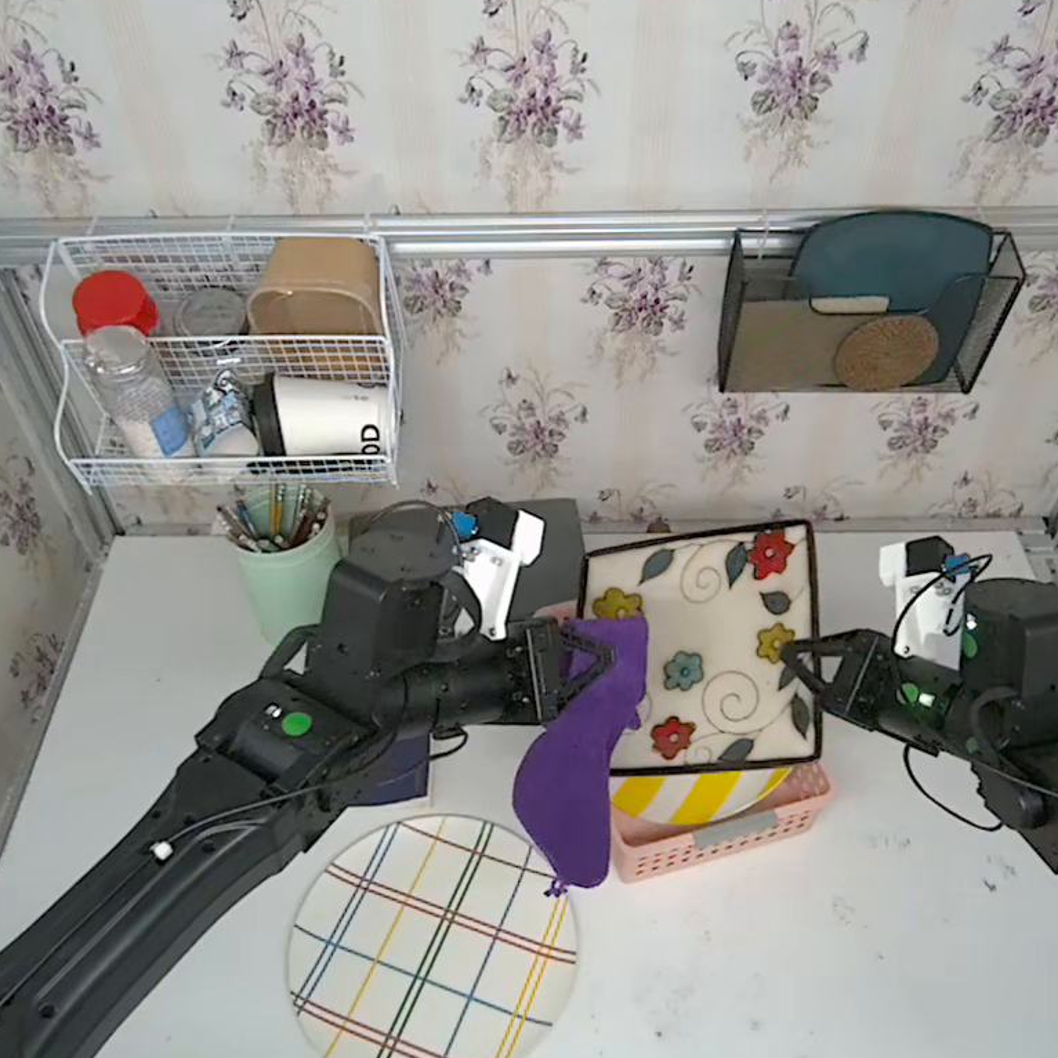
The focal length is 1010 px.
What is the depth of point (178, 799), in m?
0.494
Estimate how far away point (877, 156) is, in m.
0.947
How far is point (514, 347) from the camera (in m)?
1.097
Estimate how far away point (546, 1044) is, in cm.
84.3
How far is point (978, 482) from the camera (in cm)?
123.9
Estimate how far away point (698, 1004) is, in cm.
87.1
